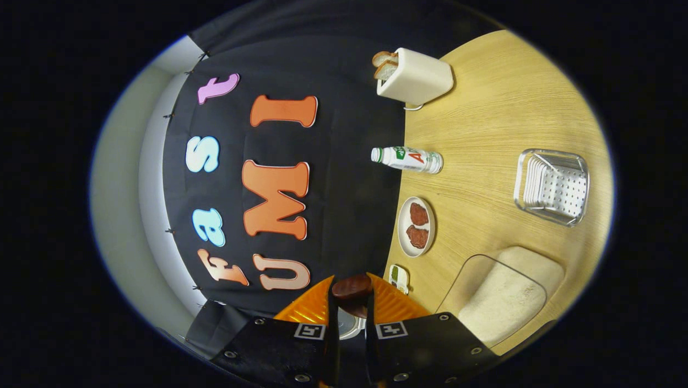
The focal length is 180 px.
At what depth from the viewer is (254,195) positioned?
761mm

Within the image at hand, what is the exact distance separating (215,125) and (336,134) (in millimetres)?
633

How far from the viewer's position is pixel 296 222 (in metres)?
0.79

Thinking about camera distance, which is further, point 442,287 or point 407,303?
point 442,287

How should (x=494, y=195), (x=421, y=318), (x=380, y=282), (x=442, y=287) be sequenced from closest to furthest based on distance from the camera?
(x=421, y=318) < (x=380, y=282) < (x=494, y=195) < (x=442, y=287)

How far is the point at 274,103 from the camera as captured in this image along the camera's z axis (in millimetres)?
698

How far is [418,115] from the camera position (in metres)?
0.58

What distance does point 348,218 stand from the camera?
2.644ft

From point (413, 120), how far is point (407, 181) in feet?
0.94

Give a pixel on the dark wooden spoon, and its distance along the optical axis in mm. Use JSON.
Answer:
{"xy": [353, 286], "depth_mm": 107}

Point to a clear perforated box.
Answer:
[551, 185]

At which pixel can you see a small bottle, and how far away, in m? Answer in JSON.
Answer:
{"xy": [407, 159], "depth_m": 0.422}

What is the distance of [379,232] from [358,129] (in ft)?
1.79

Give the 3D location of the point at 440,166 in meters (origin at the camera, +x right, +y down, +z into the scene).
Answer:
(0.271, -0.089, 0.447)

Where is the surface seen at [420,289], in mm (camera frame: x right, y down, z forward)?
(244, 346, 464)

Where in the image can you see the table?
(491,106)

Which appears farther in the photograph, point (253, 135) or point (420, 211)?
point (253, 135)

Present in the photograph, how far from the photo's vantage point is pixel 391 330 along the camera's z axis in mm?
58

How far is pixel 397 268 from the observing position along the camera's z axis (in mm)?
625

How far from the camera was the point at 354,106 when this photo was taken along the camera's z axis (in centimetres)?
71.6

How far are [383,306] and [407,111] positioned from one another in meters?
0.80
